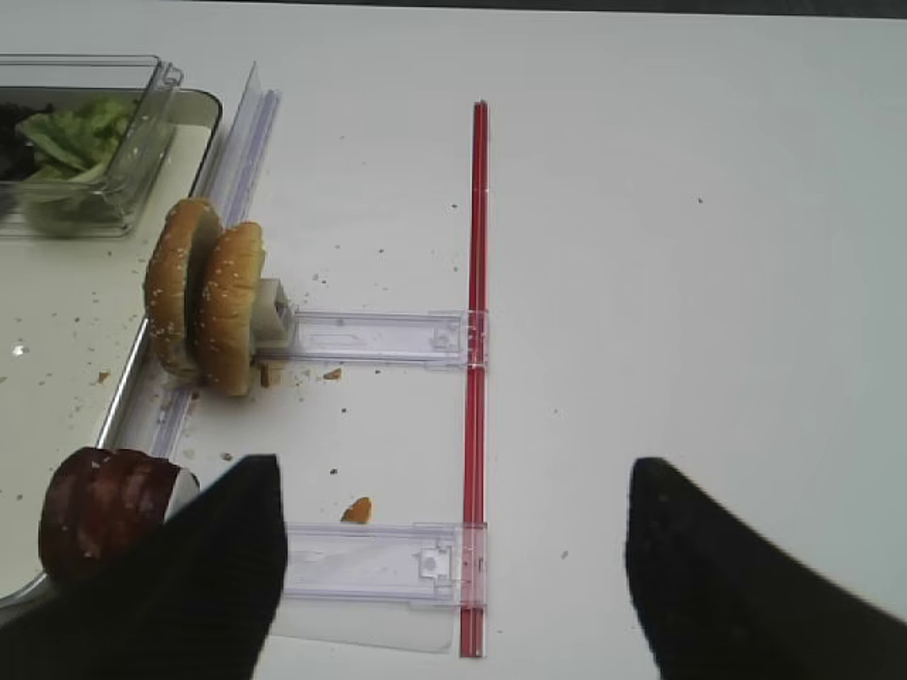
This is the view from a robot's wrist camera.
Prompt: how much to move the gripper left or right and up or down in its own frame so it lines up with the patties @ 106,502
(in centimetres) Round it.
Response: 14 cm to the left, 10 cm down

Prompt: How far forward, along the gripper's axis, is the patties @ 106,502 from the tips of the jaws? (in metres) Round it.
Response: 0.14 m

